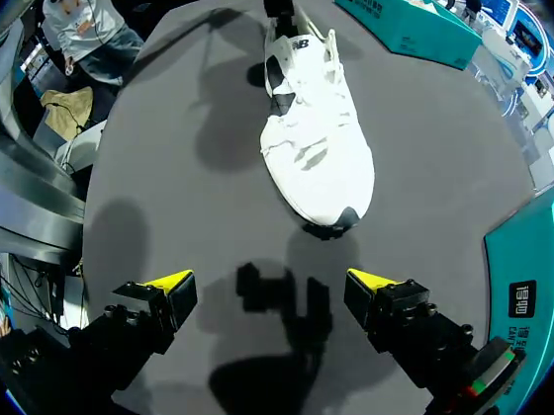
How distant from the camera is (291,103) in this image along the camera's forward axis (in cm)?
18.0

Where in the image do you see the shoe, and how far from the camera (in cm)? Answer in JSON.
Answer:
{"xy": [318, 134], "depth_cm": 16.6}

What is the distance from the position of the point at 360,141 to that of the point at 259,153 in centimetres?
12.2

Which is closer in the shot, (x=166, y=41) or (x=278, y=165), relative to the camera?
(x=278, y=165)

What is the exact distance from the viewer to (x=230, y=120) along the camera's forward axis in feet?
0.872

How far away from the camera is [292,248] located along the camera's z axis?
8.40 inches

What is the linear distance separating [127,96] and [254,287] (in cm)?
43.9

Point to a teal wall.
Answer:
(533, 288)

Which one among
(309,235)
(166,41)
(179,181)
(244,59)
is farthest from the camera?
(166,41)

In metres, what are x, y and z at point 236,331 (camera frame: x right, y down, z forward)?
(-0.041, 0.130, 0.189)

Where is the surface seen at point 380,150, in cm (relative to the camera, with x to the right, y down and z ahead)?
(13.5, -7.3, 24.3)

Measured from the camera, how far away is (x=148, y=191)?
0.240m

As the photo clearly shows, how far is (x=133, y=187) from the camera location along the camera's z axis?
9.59 inches

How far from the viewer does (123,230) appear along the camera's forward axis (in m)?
0.225

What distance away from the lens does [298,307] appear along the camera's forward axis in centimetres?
19.5

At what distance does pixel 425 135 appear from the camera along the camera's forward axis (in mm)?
249

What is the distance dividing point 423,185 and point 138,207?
379 millimetres

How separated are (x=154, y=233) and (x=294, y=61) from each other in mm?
249

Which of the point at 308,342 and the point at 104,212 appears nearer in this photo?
the point at 308,342
